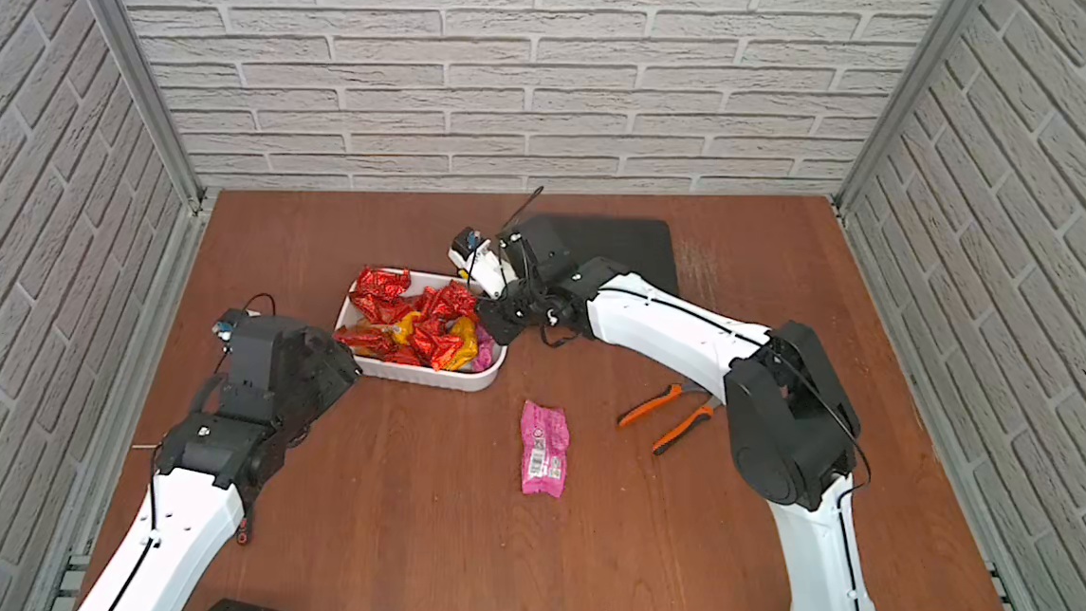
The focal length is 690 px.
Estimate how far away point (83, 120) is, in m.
0.939
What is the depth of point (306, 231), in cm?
118.6
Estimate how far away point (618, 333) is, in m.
0.678
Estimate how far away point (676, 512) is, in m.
0.883
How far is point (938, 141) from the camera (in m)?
1.035
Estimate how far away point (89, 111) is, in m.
0.949
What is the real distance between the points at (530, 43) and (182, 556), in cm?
82.7
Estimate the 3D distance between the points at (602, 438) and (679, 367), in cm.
34.9
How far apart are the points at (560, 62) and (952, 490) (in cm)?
81.5
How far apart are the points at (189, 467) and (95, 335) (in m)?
0.549
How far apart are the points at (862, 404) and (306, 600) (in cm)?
79.6
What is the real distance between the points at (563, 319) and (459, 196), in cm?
57.3
